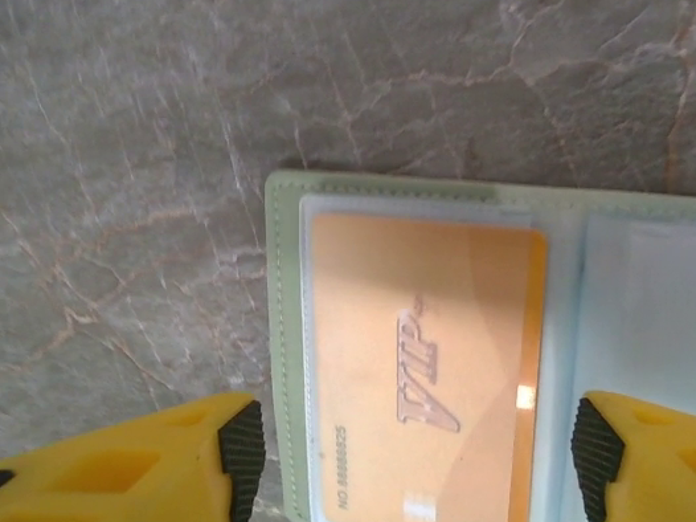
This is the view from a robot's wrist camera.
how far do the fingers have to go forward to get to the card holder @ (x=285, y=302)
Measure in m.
0.04 m
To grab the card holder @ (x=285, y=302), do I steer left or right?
left
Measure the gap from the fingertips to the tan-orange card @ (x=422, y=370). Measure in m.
0.03 m
